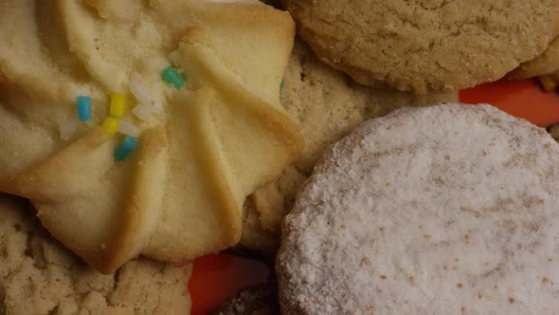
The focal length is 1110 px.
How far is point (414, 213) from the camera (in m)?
0.172
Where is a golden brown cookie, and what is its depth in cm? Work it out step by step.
Pixel: (320, 128)
Endpoints: (241, 242), (354, 83)
Apparent span = √((354 − 241)² + (242 − 83)²) = 195 px
True span ≈ 3.3 cm
Distance from the camera = focal length × true span ÷ apparent span = 1110 × 3.3 ÷ 195 = 18.8 cm
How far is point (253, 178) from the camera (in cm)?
17.4
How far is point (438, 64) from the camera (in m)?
0.182
